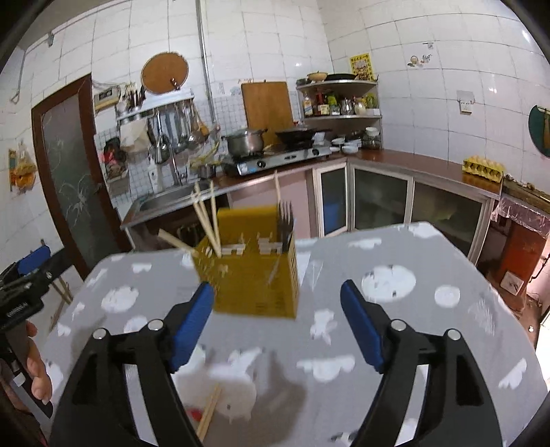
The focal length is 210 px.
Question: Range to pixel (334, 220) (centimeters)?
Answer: The distance from the camera to pixel (334, 220) is 160 centimetres.

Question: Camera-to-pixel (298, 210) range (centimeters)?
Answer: The photo places pixel (298, 210) at a depth of 146 centimetres.

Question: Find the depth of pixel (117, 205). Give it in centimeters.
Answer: The scene depth at pixel (117, 205) is 127 centimetres.

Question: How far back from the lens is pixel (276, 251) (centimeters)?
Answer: The depth of pixel (276, 251) is 36 centimetres.

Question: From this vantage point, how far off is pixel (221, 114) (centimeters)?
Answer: Measured from the camera, pixel (221, 114) is 144 centimetres away.

